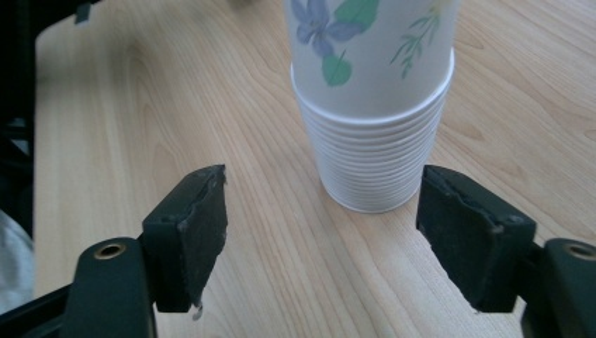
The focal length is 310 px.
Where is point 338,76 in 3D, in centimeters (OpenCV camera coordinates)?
(1.5, -3.3, 11.1)

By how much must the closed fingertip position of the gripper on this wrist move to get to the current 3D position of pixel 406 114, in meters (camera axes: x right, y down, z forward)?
(0.035, -0.028, 0.009)

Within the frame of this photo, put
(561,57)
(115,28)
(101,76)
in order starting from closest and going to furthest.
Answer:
1. (561,57)
2. (101,76)
3. (115,28)

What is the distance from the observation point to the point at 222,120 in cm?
27.8

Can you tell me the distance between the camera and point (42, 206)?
275 mm

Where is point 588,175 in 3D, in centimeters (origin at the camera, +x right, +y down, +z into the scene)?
(18.2, 0.4, 19.0)

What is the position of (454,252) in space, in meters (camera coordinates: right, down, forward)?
(0.042, 0.022, 0.081)

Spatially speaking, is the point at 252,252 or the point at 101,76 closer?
the point at 252,252

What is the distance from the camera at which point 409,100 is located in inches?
4.63

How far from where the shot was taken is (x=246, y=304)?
195 millimetres

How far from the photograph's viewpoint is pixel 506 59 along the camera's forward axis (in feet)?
0.801

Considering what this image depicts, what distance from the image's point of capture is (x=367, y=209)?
7.85 inches

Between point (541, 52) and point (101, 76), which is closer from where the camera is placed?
point (541, 52)

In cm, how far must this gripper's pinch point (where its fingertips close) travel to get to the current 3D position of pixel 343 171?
5.6

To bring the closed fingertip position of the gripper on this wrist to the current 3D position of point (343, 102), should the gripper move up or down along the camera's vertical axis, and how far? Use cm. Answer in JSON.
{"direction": "up", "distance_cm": 3.3}

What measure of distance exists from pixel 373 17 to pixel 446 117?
0.166 m

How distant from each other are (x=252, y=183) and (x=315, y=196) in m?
0.051

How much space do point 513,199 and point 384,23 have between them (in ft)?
0.531

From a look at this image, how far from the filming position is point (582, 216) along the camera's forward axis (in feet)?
0.588

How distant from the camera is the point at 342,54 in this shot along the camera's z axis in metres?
0.103

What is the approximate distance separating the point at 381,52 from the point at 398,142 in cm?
4.8

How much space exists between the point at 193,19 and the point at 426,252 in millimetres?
361

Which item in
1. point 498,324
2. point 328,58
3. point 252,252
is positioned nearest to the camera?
point 328,58

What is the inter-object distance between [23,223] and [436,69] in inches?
16.04

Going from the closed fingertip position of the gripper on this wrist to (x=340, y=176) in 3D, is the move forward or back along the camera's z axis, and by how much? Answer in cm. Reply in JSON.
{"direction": "forward", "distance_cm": 6.1}

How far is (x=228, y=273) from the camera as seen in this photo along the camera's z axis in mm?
207

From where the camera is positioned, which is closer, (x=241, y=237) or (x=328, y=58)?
(x=328, y=58)
